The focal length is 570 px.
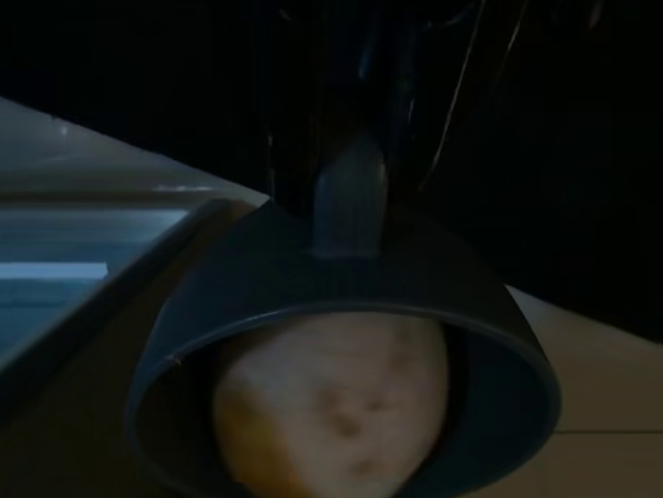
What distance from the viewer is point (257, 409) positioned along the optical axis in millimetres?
110

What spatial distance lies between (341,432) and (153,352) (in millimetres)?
37

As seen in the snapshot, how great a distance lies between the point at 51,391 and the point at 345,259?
207 mm

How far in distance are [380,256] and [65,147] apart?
26.44 inches

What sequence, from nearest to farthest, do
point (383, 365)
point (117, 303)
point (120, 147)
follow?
point (383, 365)
point (117, 303)
point (120, 147)

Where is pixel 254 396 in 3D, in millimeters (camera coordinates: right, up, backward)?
(-15, -29, -110)

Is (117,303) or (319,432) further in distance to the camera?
(117,303)

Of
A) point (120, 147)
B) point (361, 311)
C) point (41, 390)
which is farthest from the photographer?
point (120, 147)

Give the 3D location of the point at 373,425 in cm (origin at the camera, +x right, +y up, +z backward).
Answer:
(0.8, -3.3, -10.5)

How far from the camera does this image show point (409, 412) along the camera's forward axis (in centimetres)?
10.7

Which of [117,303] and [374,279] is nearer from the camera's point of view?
[374,279]

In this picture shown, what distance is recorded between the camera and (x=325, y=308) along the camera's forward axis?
0.078 meters

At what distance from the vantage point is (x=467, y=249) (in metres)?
0.099

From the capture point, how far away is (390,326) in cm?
10.1

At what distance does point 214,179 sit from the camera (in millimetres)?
669

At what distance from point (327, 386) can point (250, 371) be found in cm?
1.7

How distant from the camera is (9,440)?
0.676ft

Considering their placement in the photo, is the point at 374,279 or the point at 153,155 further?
the point at 153,155

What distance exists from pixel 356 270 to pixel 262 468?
0.177 feet

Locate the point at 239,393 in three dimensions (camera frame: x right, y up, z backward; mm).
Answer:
(-19, -29, -113)

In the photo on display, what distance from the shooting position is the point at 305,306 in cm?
7.8

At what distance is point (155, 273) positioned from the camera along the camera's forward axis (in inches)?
15.69

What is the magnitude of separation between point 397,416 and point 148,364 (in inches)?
1.84
